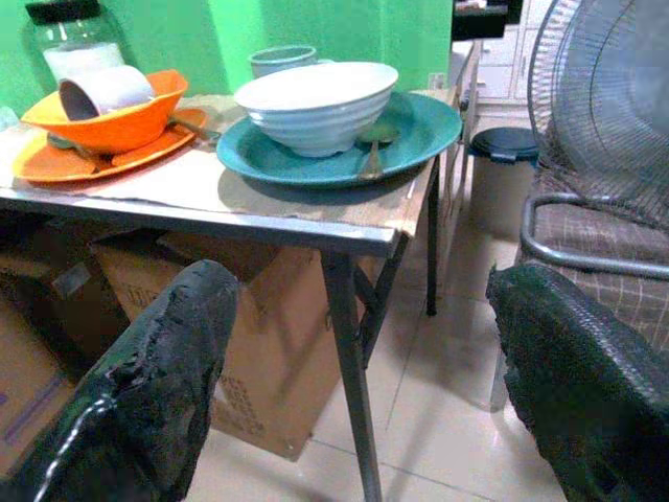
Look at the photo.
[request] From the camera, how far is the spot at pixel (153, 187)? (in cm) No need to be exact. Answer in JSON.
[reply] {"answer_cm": 41}
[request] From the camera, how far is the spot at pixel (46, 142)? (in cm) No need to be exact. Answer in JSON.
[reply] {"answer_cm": 52}
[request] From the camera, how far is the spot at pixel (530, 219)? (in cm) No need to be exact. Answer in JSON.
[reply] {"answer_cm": 74}
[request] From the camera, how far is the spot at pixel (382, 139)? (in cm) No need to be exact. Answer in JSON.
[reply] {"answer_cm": 40}
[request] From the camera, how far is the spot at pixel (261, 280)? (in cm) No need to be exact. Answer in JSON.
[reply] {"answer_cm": 60}
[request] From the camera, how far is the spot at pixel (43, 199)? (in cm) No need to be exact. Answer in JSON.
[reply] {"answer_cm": 42}
